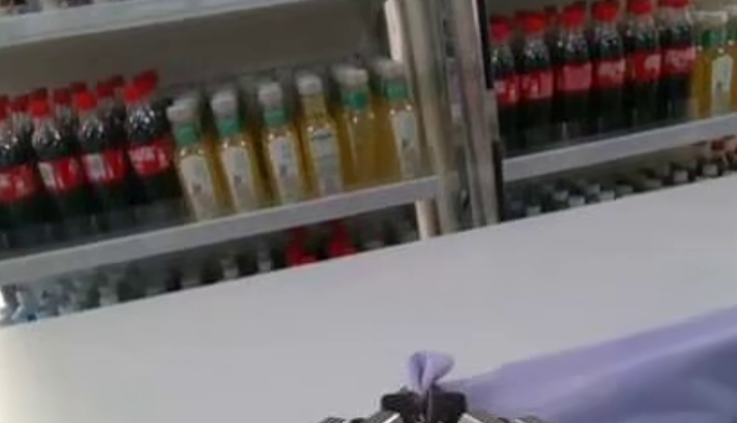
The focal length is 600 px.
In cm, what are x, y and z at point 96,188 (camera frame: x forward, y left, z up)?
(98.0, 44.1, 3.6)

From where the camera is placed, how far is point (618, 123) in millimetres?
1113

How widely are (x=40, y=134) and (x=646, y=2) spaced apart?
3.480ft

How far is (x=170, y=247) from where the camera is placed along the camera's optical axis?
0.998 metres

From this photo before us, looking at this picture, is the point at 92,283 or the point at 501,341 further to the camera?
the point at 92,283

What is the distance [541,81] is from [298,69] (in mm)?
481

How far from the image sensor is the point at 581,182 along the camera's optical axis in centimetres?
130.6

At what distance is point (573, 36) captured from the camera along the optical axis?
107.3 cm

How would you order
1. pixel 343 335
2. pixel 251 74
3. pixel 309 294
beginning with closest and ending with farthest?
pixel 343 335, pixel 309 294, pixel 251 74

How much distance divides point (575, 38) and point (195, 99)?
2.213ft

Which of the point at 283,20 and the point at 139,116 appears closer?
the point at 139,116

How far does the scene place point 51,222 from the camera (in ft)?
3.241

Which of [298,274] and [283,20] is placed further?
[283,20]

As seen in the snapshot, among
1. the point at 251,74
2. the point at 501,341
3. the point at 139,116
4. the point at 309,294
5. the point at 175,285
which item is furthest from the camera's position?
the point at 251,74

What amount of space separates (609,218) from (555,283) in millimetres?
133

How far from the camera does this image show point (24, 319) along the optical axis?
45.47 inches

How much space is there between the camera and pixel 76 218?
38.89 inches

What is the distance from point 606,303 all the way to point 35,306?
115.0 cm

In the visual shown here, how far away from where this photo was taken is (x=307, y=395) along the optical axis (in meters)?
0.320

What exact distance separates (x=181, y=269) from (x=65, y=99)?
1.251ft

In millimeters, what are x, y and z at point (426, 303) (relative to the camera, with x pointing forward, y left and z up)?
(405, -40, -63)

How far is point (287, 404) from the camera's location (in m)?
0.315

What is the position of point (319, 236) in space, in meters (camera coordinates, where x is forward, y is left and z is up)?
(1.216, 0.098, -0.053)
